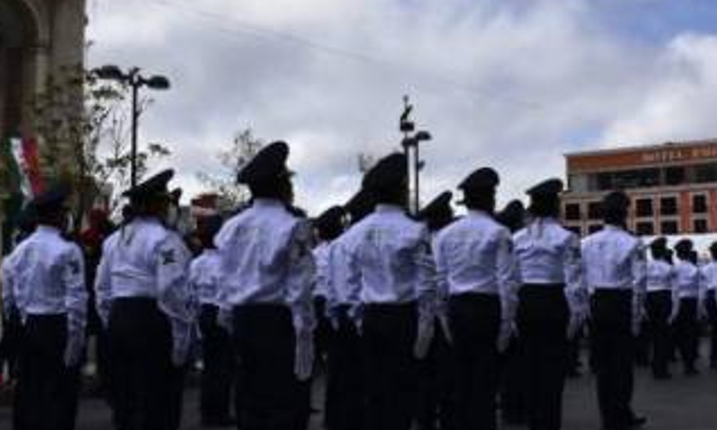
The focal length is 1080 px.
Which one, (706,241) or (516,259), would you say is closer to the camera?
(516,259)

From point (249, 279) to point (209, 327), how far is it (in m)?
5.26

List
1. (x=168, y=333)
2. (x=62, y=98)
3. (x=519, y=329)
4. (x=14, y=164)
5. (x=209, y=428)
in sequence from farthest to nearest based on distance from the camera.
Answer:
(x=62, y=98), (x=14, y=164), (x=209, y=428), (x=519, y=329), (x=168, y=333)

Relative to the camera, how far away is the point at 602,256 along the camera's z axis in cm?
1061

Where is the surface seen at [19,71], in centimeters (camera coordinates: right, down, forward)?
(-1317, -560, 4292)

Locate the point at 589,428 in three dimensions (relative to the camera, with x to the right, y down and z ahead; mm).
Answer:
(2133, 1973, 9961)

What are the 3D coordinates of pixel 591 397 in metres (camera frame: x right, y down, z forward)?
(2.88, 2.25, 13.32)

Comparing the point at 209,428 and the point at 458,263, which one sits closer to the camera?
the point at 458,263

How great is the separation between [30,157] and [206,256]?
646 inches

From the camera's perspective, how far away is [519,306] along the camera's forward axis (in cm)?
920

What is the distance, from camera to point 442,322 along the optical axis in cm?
855

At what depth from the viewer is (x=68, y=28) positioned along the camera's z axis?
41.3 meters

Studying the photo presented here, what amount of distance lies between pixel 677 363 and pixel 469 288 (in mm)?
13441

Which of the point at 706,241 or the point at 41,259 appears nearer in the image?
the point at 41,259

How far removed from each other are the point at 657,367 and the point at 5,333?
9.52 metres

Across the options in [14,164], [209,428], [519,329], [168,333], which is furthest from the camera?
[14,164]

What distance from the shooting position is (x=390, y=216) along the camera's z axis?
7726 millimetres

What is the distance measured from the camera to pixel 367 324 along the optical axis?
24.9 feet

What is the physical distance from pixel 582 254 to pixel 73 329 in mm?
4713

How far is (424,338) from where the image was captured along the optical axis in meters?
7.52

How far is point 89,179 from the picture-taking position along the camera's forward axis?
27.7 m

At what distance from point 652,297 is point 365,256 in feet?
34.3

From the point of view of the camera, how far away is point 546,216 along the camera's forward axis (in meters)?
9.58
